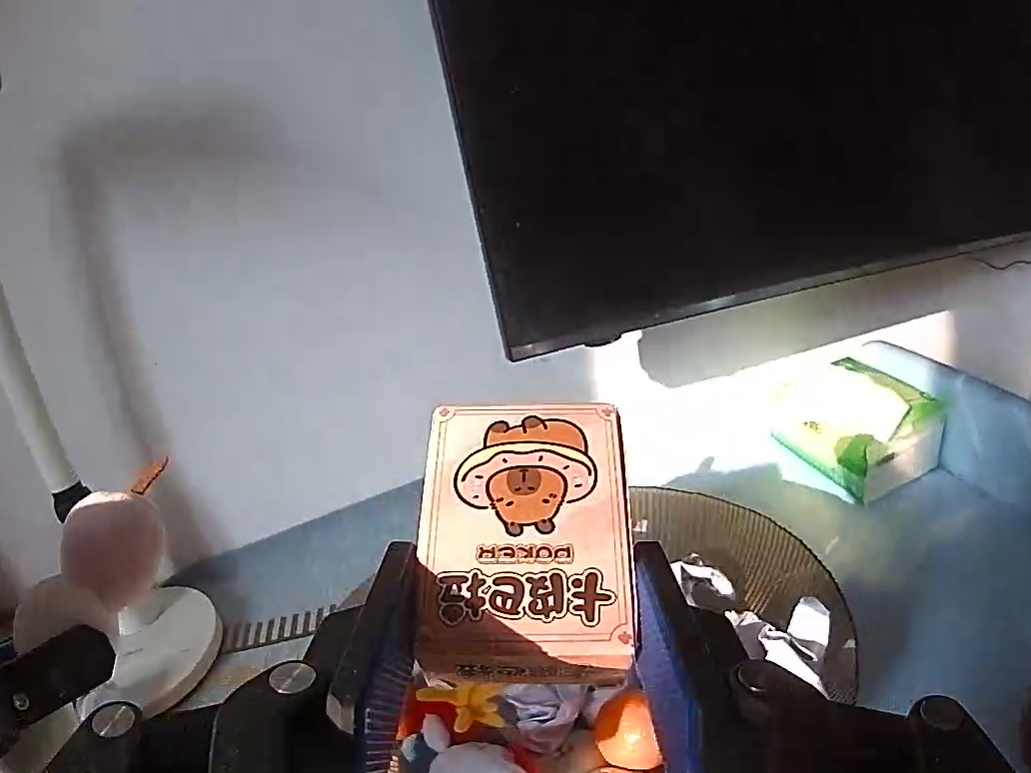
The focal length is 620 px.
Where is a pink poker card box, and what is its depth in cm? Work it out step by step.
Pixel: (526, 543)
Opposite edges: (417, 545), (631, 545)
Apparent size = 631 - 417 = 214 px
Real size ≈ 4.0 cm
Depth = focal length × real size / apparent size = 620 × 4.0 / 214 = 11.6 cm
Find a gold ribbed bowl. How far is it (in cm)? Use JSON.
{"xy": [761, 543], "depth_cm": 31.0}
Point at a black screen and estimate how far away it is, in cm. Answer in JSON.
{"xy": [761, 44], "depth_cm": 34.0}
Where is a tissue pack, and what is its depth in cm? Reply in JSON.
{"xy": [861, 443], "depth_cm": 40.5}
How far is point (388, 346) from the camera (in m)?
0.469
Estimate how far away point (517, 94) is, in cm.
32.5
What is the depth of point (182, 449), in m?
0.457
